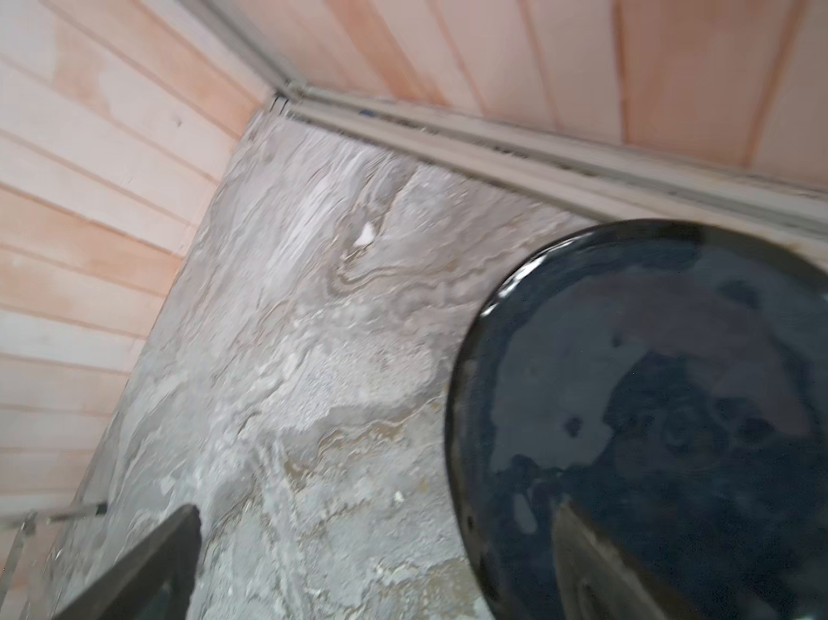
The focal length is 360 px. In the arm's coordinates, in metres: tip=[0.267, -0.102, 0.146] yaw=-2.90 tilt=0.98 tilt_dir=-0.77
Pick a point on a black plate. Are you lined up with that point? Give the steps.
Black plate: at (683, 385)
Where the gripper would land if it went straight down: (538, 486)
Gap right in the image ≈ 0.071 m
Gap up in the image ≈ 0.045 m
Image right, in the arm's axes = (cos(yaw), sin(yaw)) = (cos(-2.90), sin(-2.90)) = (-0.971, -0.239)
Image up, in the arm's axes = (-sin(yaw), cos(yaw)) = (0.239, -0.971)
Move = gap right × image right + gap up × image up = 0.071 × (-0.971, -0.239) + 0.045 × (0.239, -0.971) = (-0.058, -0.061) m
Target = tip + move = (0.267, -0.102) + (-0.058, -0.061) = (0.209, -0.163) m
Length of the move = √((-0.058)² + (-0.061)²) = 0.084 m
Lined up (within 0.02 m)? 0.084 ≥ 0.02, so no
